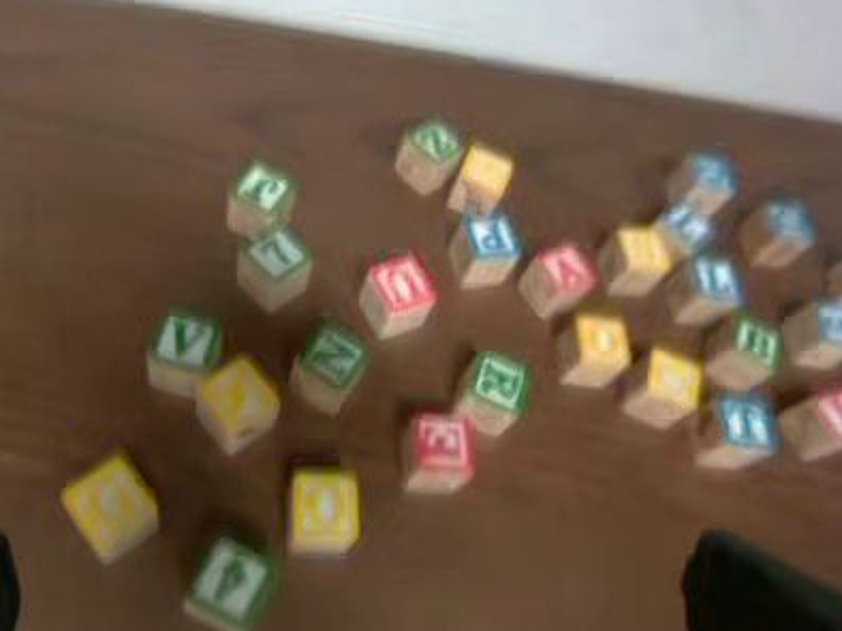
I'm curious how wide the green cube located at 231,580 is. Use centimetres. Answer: 3.2 centimetres
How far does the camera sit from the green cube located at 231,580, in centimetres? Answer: 29.6 centimetres
